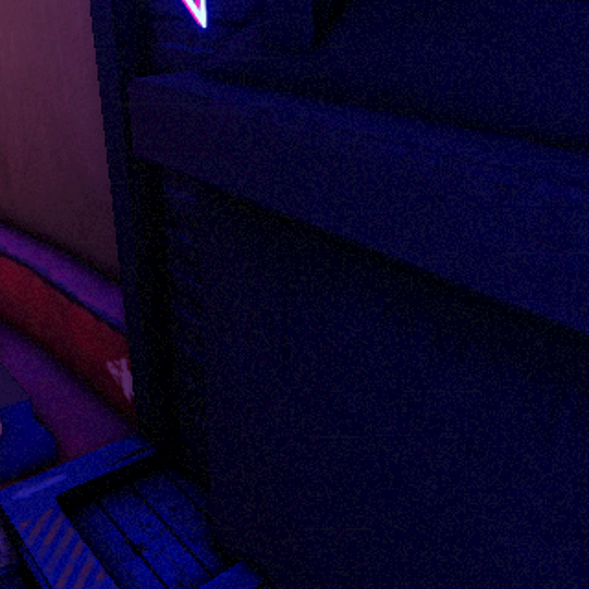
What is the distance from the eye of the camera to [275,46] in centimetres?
329

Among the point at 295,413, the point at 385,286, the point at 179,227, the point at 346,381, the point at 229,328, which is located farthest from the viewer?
the point at 179,227

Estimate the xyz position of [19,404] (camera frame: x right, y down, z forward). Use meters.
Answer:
(-2.70, 1.11, 5.92)

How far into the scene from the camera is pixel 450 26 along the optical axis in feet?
8.60

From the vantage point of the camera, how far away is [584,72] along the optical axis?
7.01 feet

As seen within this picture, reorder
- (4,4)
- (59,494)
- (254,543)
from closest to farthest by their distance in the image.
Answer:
1. (254,543)
2. (59,494)
3. (4,4)

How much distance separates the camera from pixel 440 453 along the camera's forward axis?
2844 millimetres

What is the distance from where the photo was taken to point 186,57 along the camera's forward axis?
14.2 ft

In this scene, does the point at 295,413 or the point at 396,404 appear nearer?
the point at 396,404

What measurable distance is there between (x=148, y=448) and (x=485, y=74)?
5093 millimetres

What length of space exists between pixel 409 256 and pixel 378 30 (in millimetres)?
1218

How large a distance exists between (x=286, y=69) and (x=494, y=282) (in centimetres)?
173

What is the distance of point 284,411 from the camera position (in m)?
3.83

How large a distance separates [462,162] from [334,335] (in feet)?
4.65

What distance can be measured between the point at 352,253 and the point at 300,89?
845 millimetres

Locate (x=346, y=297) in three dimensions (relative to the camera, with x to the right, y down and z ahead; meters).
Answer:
(0.28, 0.03, 3.10)

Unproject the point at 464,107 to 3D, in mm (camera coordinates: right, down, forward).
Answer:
(684, -733, 2378)

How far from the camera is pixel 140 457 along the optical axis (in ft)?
19.9

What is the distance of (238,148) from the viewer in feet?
9.97

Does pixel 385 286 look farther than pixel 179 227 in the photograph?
No

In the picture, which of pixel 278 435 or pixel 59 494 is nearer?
pixel 278 435

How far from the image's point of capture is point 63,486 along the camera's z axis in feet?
18.5

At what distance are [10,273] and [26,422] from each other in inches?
126
